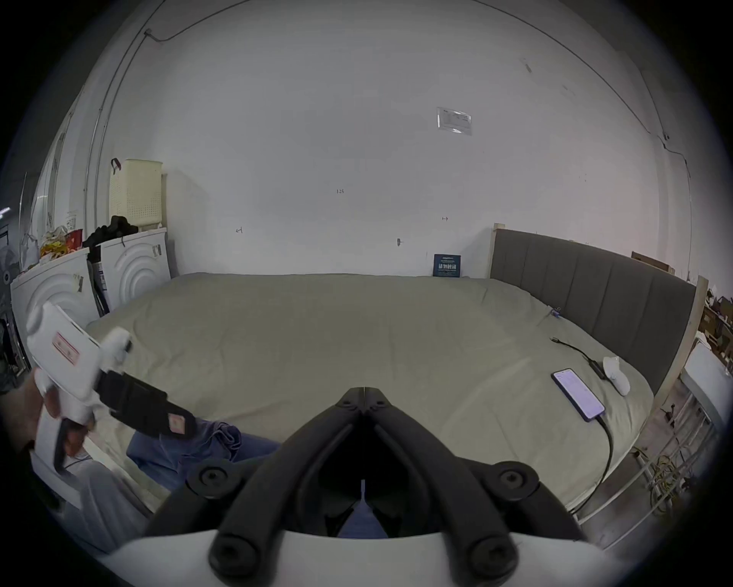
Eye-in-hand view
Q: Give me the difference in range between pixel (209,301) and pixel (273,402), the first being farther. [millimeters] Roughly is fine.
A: about 404 millimetres
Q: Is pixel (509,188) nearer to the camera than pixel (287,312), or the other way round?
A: pixel (287,312)
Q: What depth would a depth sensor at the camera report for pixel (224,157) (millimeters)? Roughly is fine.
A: about 1013 millimetres
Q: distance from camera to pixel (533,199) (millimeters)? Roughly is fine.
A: about 1120 millimetres
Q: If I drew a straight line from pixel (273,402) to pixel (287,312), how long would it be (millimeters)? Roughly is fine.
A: about 387 millimetres
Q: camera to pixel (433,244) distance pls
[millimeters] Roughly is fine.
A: about 1231 millimetres
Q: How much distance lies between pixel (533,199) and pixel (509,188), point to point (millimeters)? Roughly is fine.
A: about 226 millimetres
